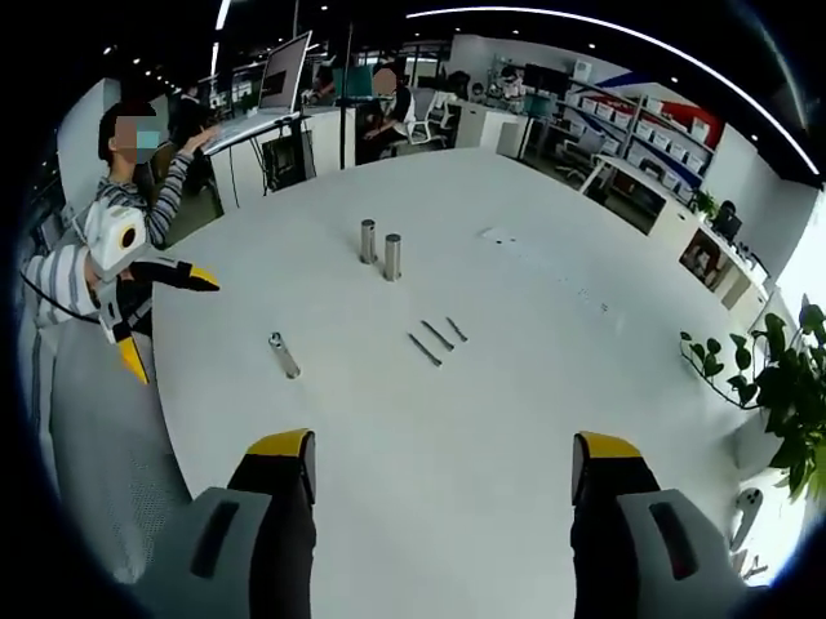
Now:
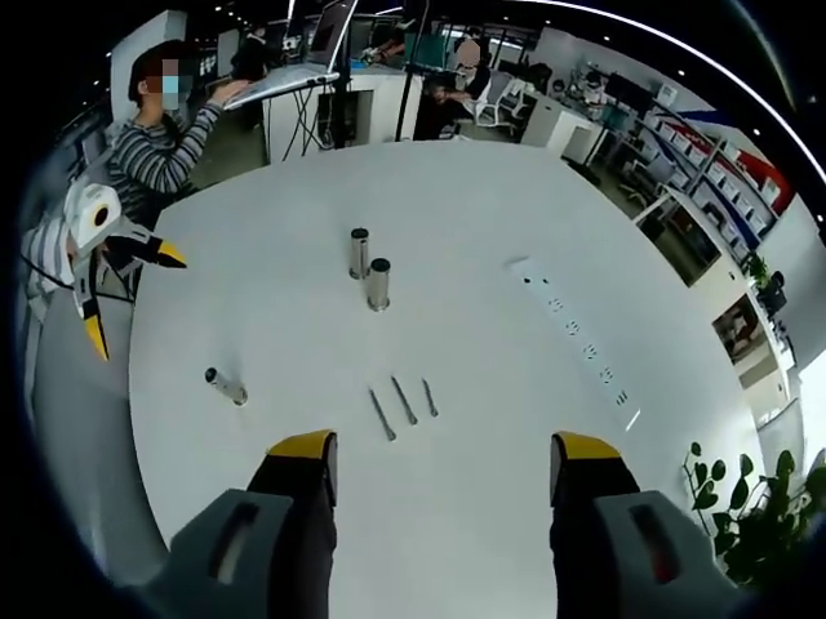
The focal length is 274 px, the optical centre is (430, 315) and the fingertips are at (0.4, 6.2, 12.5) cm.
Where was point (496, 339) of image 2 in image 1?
[491, 284]
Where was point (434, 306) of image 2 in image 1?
[436, 271]
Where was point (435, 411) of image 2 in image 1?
[464, 337]
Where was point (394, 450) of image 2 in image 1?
[439, 373]
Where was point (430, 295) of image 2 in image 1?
[430, 265]
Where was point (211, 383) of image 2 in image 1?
[275, 347]
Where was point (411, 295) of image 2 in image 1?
[417, 268]
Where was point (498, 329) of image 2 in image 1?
[490, 277]
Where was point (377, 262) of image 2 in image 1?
[390, 237]
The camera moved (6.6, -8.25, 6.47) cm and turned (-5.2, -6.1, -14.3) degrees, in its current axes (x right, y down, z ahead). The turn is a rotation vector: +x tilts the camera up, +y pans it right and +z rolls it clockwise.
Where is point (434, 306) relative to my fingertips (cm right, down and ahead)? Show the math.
In image 1: (436, 271)
Lens distortion: small
Without the rotation = (436, 271) rotated by (5.2, 6.1, 14.3) degrees = (480, 251)
Shift in y = 251 - 306 = -55 px
Pixels from centre = 251 - 315 = -64 px
Depth = (focal length * move down - pixels from centre * move ahead) / shift = (274 * (-8.25) - (-64) * 6.47) / (-55) = (-2260.5 - (-414.08)) / (-55) = -1846.42 / (-55) = 33.6 cm
Right of the camera = (x - centre x) * depth / focal length = (434 - 430) * 33.6 / 274 = 0.5 cm
Down from the camera = (y - centre y) * depth / focal length = (306 - 315) * 33.6 / 274 = -1.1 cm
From the fingertips = (right, down, depth) - fingertips = (0.5, -1.1, 33.6) - (0.4, 6.2, 12.5) = (0.1, -7.3, 21.1) cm
Between the fingers? no
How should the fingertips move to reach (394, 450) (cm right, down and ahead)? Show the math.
In image 1: (439, 373)
Lens distortion: too large to triangulate
Estimated depth ~ 22.9 cm
Right of the camera ~ -3.3 cm
Down from the camera ~ 12.4 cm
From the fingertips = (right, down, depth) - fingertips = (-3.3, 12.4, 22.9) - (0.4, 6.2, 12.5) = (-3.7, 6.2, 10.4) cm
Between the fingers? no
